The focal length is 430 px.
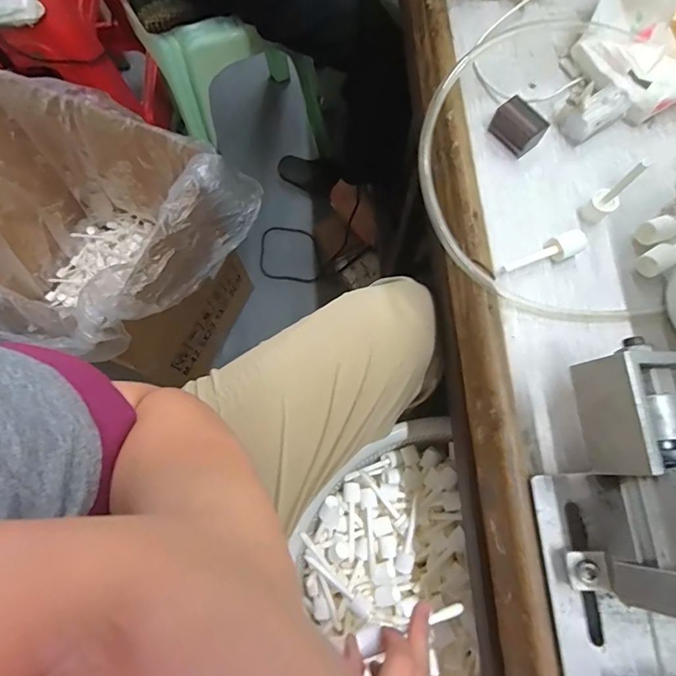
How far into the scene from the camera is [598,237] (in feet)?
1.119

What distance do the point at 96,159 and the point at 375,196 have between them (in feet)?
1.827

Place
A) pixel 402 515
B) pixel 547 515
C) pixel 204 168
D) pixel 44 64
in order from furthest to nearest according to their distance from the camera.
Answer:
pixel 44 64
pixel 204 168
pixel 402 515
pixel 547 515

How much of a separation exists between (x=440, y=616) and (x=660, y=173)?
0.394 metres

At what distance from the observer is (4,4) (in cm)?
73.9

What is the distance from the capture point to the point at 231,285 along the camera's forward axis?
3.083ft

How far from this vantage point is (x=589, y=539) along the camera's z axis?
10.27 inches

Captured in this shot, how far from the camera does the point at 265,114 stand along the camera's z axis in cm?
124.9

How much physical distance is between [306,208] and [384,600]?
0.939 meters

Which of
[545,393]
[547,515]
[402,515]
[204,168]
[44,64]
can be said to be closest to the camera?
[547,515]

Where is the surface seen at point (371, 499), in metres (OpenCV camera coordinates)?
(0.036, 0.175, 0.465)

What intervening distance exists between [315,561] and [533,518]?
0.259m

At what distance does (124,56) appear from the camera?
3.984ft

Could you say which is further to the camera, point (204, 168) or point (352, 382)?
point (204, 168)

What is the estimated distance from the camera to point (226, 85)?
1221mm

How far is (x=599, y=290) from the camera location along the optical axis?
327mm

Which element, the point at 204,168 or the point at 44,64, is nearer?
the point at 204,168

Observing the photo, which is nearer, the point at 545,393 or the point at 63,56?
the point at 545,393

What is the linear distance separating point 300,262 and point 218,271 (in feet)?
1.022

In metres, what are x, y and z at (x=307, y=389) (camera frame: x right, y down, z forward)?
(-0.026, 0.045, 0.371)

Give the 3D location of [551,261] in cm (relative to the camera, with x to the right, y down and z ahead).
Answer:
(16.6, -6.0, 33.4)

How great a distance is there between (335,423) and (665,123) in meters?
0.382

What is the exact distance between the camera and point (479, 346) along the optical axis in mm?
316
